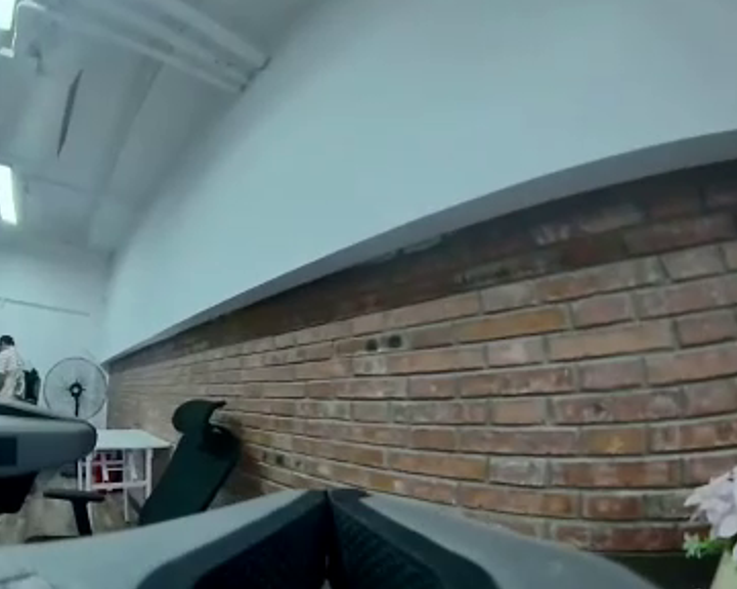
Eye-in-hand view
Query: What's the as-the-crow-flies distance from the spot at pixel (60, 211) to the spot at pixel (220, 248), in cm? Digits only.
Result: 347
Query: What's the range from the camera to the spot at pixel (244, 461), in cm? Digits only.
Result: 102
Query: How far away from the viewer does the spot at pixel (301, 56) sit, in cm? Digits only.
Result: 125
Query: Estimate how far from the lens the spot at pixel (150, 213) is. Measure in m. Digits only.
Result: 2.52
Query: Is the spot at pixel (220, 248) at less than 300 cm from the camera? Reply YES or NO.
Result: YES
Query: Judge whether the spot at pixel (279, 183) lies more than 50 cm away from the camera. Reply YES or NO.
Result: YES
